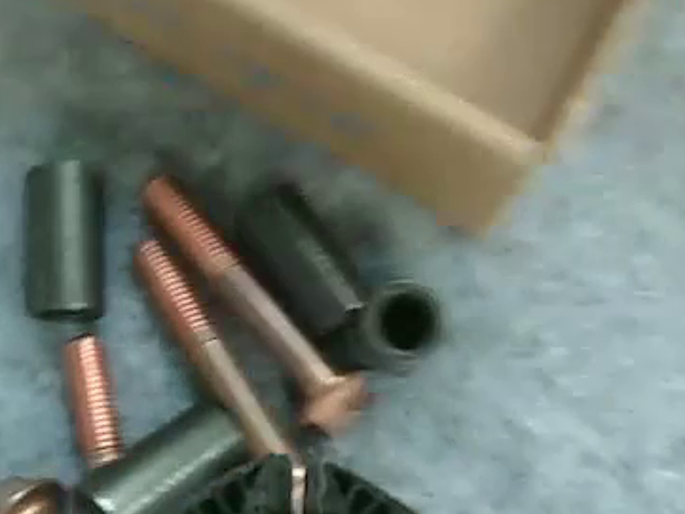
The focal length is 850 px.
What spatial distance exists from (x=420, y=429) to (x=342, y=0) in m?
0.110

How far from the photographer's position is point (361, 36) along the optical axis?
220 millimetres

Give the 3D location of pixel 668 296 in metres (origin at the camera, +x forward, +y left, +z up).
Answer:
(0.207, -0.079, -0.010)

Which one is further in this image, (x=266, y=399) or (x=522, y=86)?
(x=522, y=86)

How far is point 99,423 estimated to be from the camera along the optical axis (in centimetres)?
18.9

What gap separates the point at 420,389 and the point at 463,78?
0.079m

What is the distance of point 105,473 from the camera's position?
17.4 centimetres

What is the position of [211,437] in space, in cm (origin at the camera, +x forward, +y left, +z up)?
(18.3, 2.8, -3.9)

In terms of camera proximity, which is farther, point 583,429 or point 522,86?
point 522,86

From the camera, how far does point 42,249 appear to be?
192 mm

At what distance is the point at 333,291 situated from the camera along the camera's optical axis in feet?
0.622

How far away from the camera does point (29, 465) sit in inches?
7.60

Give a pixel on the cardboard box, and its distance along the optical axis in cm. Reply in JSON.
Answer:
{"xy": [238, 40], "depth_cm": 17.9}

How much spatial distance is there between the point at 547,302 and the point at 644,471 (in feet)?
0.148

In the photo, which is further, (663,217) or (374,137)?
(663,217)

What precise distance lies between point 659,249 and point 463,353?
0.055m

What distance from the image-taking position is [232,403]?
18.8cm

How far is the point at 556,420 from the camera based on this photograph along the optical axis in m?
0.199
